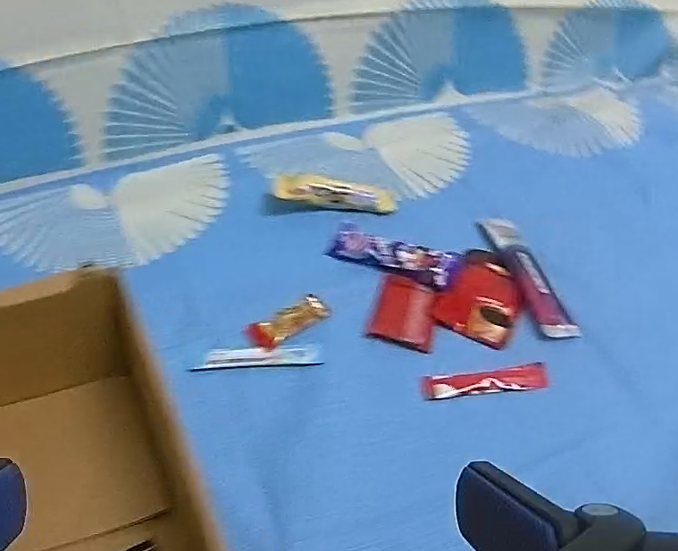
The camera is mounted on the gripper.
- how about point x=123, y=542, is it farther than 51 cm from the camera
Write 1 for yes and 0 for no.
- 0
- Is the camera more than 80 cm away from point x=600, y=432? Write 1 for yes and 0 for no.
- 0
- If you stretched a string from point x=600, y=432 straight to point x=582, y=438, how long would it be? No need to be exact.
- About 2 cm.
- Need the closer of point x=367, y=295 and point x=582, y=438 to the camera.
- Point x=582, y=438 is the nearer one.
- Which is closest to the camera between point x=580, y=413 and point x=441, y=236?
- The nearer one is point x=580, y=413.
